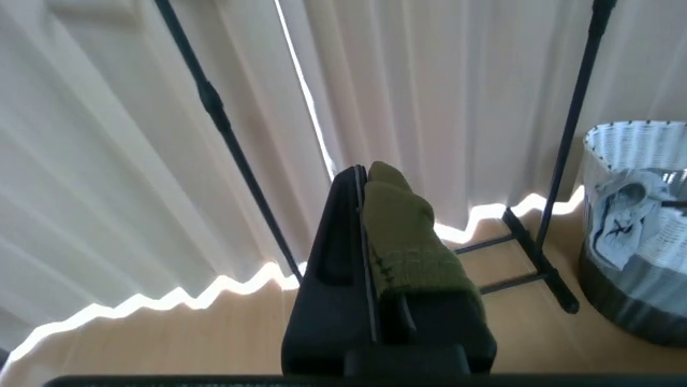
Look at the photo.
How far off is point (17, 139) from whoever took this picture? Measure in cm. 83.8 cm.
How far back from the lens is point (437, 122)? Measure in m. 0.975 m.
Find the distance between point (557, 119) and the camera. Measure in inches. 40.7 in.
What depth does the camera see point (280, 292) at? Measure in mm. 1309 mm.
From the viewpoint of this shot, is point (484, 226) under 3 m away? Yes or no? Yes.
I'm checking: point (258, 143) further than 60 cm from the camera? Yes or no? Yes.
